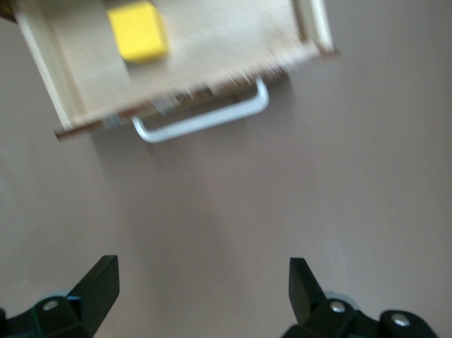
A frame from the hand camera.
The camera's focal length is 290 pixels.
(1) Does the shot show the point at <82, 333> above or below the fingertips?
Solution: below
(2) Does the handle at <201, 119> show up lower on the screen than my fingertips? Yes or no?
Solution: no
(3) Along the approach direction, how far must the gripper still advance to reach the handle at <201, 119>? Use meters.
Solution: 0.228
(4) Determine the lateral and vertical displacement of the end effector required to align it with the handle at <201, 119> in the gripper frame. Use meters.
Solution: left by 0.018 / up by 0.085
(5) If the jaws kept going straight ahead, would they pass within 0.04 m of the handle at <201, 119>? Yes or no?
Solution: no
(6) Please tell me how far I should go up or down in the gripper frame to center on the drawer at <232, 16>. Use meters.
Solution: up by 0.214
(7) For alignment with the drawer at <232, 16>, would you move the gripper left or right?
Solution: right
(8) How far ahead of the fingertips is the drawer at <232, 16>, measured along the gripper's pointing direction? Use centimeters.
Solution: 22.4
